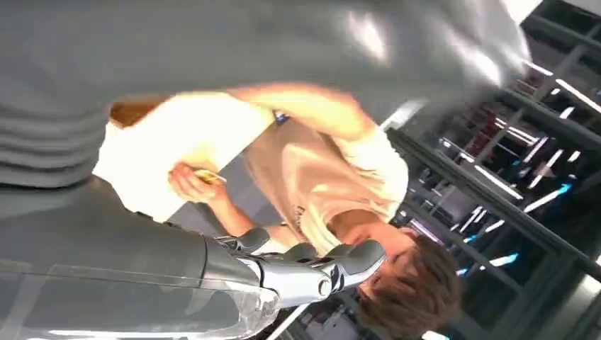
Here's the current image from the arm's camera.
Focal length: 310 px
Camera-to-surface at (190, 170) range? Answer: approximately 584 mm
